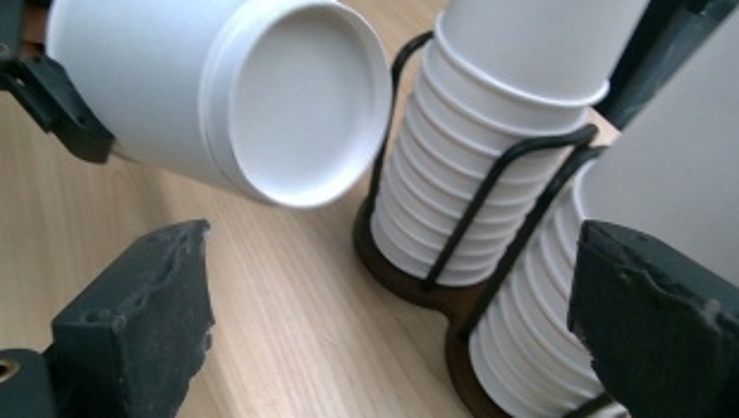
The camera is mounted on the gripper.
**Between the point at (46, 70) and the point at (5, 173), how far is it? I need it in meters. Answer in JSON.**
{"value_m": 0.181}

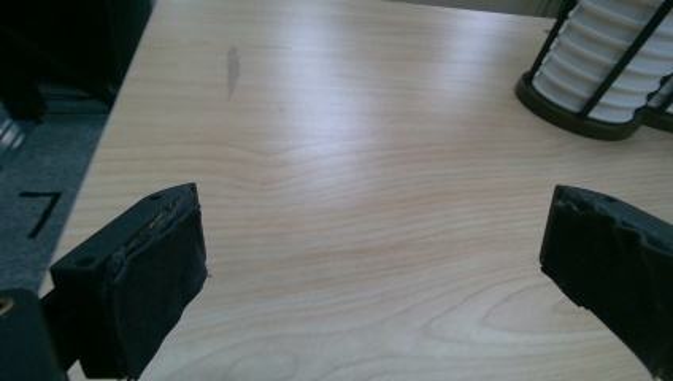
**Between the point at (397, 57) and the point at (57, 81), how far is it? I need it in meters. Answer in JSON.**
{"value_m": 1.350}

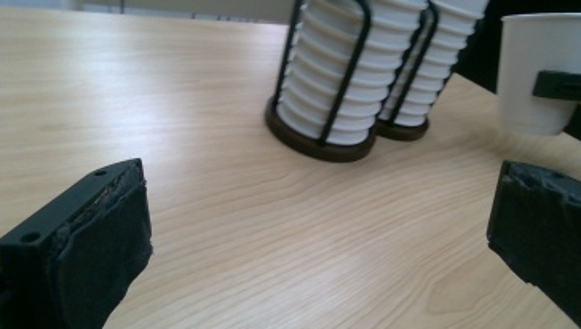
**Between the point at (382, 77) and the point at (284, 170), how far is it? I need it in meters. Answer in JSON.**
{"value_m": 0.103}

